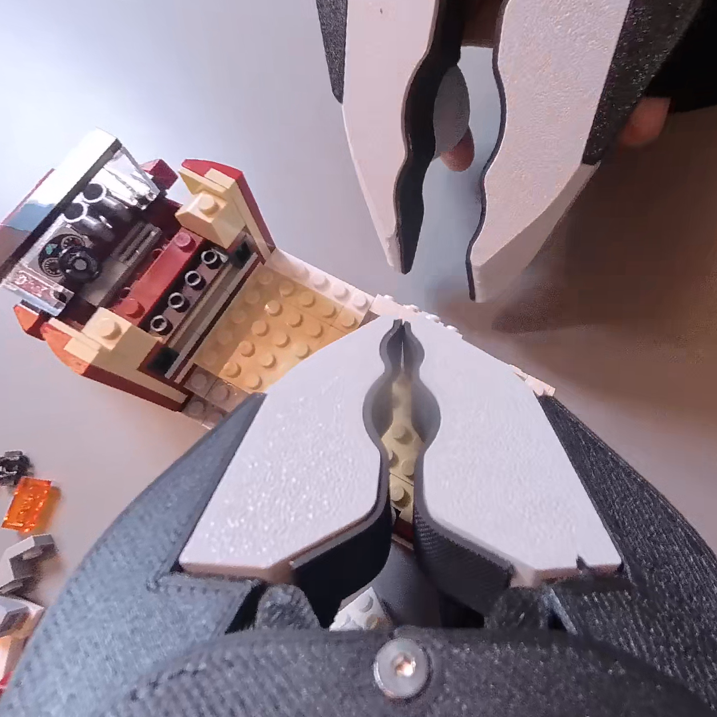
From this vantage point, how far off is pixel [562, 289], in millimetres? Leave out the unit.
172
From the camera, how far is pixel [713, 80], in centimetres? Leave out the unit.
18
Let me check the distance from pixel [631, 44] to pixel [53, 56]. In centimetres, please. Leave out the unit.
25
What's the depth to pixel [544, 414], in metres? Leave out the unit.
0.09
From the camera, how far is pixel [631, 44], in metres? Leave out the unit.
0.09
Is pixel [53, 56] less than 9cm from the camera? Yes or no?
No.
